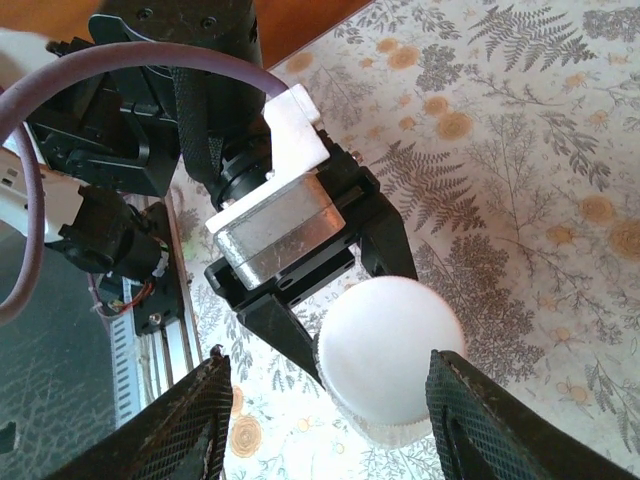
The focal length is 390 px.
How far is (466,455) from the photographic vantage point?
0.08m

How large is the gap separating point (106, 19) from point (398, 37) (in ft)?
1.59

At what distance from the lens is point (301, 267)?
192 millimetres

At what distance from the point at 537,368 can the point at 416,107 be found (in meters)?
0.33

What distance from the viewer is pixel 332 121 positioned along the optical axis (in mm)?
533

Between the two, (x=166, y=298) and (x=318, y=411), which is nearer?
(x=318, y=411)

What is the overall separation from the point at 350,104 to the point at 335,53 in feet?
0.38

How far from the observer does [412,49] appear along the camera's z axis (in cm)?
53.2

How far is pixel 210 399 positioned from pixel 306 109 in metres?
0.10

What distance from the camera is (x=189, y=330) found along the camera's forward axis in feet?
1.56

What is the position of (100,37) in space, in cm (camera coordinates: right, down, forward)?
(-9.5, -8.9, 16.6)

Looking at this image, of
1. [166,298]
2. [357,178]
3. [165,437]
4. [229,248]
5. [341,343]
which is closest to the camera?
[165,437]

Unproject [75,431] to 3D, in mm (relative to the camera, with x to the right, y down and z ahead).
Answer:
(-301, 229, 471)

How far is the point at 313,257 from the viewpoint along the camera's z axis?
190mm

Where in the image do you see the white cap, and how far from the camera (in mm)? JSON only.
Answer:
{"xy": [389, 345], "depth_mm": 101}

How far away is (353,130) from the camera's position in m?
0.51

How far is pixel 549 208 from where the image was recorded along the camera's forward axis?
1.215ft

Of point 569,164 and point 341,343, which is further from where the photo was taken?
point 569,164
